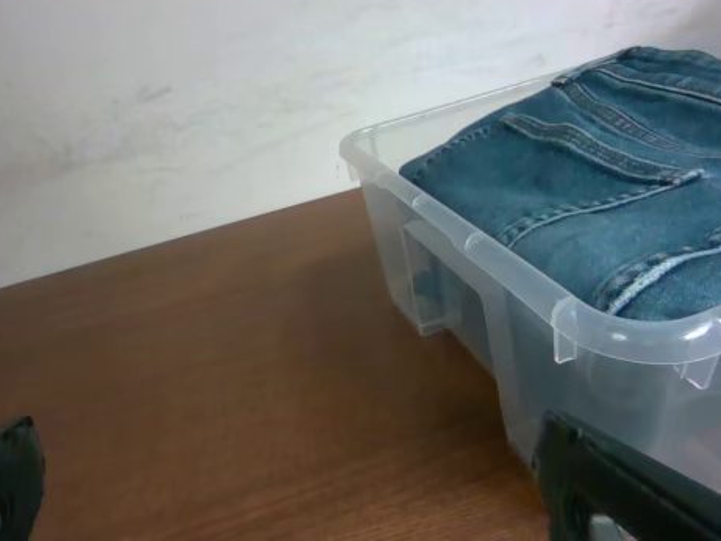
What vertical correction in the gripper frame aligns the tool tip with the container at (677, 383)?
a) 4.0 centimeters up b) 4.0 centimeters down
b) 4.0 centimeters down

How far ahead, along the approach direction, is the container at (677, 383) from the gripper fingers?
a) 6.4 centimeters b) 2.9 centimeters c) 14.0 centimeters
a) 6.4 centimeters

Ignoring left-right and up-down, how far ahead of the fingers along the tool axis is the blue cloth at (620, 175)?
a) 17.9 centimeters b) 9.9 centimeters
a) 17.9 centimeters

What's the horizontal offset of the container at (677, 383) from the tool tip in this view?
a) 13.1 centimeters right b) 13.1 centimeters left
a) 13.1 centimeters right

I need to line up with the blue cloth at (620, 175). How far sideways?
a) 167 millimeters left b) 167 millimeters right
b) 167 millimeters right

